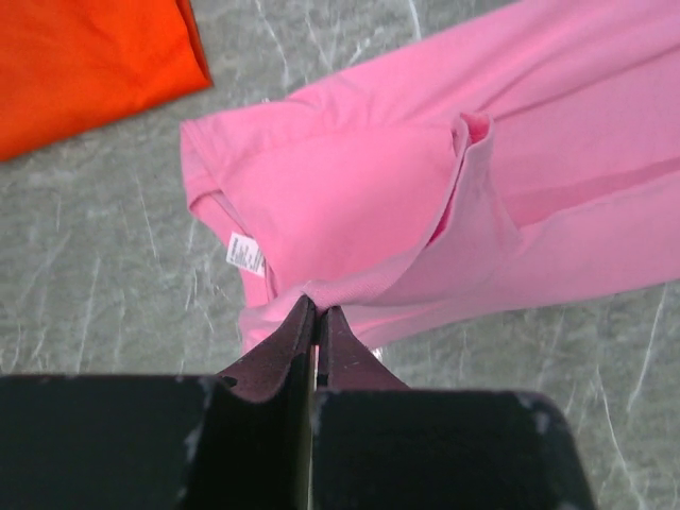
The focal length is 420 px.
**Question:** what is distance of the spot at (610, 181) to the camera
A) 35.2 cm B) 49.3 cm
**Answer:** A

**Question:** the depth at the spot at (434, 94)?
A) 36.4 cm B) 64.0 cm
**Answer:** A

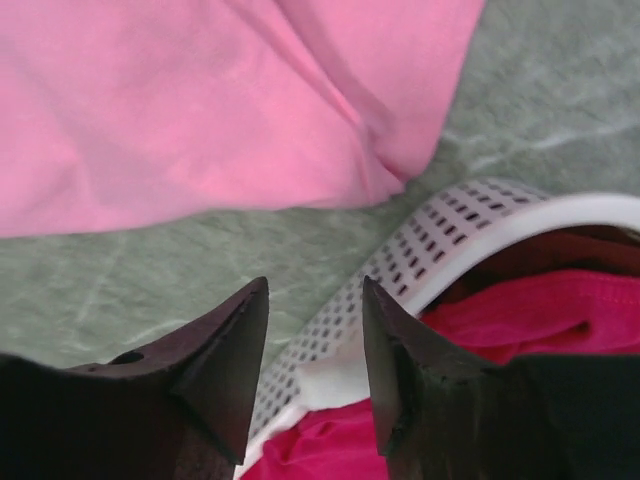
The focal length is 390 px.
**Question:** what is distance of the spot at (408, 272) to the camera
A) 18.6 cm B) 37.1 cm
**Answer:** A

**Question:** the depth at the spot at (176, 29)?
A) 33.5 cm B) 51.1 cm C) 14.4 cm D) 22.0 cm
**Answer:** C

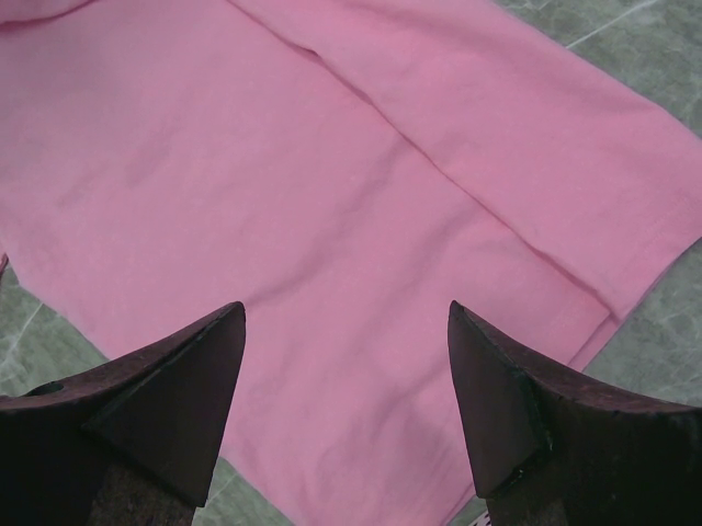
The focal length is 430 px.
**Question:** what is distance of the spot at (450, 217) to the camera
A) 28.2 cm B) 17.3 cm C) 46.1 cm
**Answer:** A

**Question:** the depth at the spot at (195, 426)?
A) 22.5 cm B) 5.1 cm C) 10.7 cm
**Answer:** C

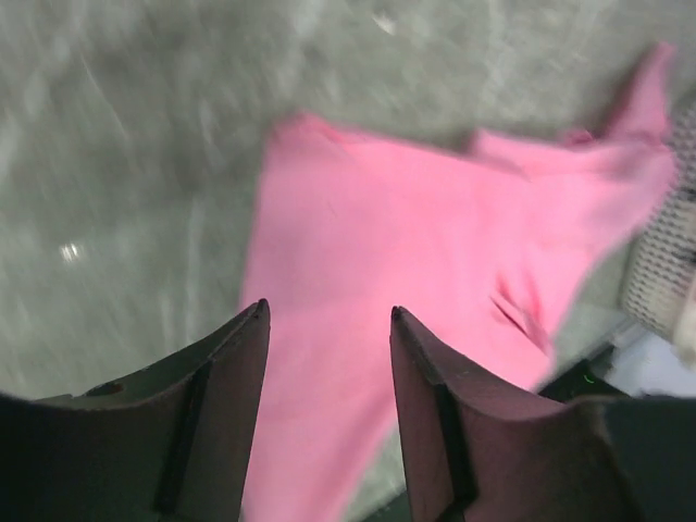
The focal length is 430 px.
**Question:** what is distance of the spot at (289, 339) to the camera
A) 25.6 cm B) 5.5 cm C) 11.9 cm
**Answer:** A

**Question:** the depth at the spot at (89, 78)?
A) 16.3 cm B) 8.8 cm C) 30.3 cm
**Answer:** A

